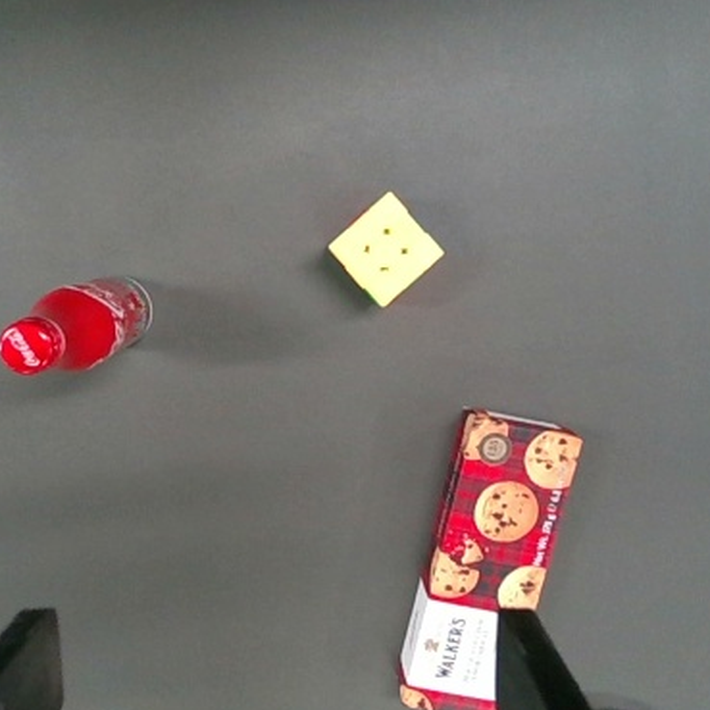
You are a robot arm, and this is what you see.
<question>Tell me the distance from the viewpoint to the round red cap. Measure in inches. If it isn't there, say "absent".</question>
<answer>14.8 inches</answer>
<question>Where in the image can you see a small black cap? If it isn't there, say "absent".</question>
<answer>absent</answer>
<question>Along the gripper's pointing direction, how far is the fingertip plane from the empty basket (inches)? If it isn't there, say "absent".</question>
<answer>absent</answer>
